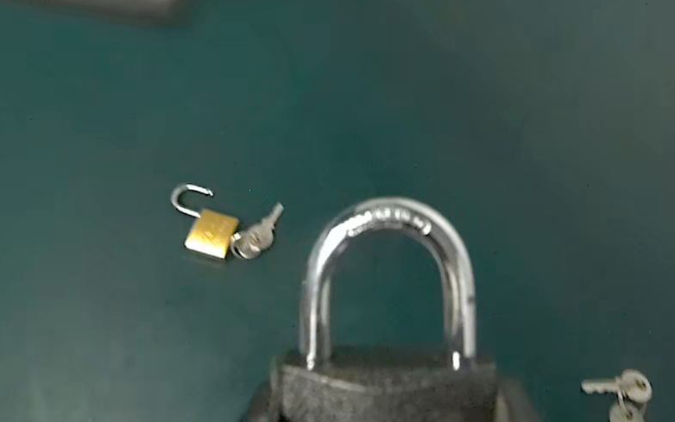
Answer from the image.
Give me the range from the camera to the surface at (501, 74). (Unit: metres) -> 0.435
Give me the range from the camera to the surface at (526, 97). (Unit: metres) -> 0.428
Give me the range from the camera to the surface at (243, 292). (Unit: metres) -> 0.374
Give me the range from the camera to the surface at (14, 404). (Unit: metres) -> 0.353
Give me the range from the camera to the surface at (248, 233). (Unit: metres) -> 0.381
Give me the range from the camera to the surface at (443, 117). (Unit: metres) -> 0.419
